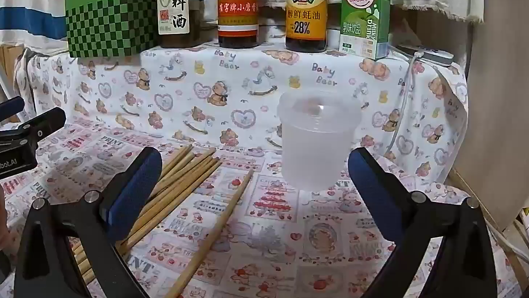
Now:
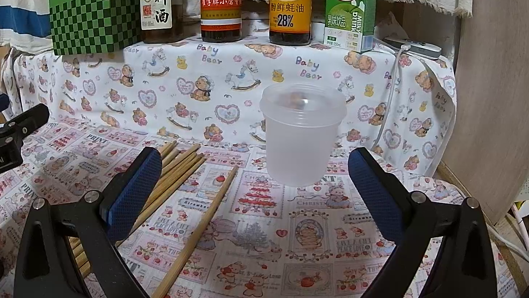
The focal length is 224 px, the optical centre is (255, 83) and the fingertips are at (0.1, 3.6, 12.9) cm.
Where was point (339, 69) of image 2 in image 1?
[355, 76]
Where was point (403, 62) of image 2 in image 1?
[416, 69]
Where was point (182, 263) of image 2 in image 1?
[196, 264]
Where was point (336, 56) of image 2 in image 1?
[351, 63]
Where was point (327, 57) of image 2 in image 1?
[342, 63]
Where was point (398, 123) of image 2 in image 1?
[411, 130]
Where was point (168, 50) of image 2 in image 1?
[185, 55]
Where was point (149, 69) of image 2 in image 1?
[166, 73]
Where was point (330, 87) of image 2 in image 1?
[345, 94]
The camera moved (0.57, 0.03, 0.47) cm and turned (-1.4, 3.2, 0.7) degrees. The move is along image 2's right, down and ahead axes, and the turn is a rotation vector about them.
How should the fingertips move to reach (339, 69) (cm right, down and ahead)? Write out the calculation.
Same point in image 1: (355, 76)
Lens distortion: small
Corrected for the turn = (355, 76) rotated by (1.4, -3.2, -0.7) degrees = (340, 70)
Parallax in x = 340 - 339 = 1 px, too small to triangulate
Depth ≈ 28.1 cm
Right of the camera ≈ 11.1 cm
Down from the camera ≈ -1.8 cm
Offset = (right, down, depth) - fingertips = (11.1, -1.8, 28.1) - (0.1, 3.6, 12.9) = (11.0, -5.4, 15.2) cm
Is that point where the fingertips would close? no
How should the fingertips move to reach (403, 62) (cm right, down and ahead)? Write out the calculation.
Same point in image 1: (416, 69)
Lens distortion: too large to triangulate
Depth ≈ 26.4 cm
Right of the camera ≈ 20.8 cm
Down from the camera ≈ -3.0 cm
Offset = (right, down, depth) - fingertips = (20.8, -3.0, 26.4) - (0.1, 3.6, 12.9) = (20.7, -6.6, 13.5) cm
Is that point where the fingertips would close? no
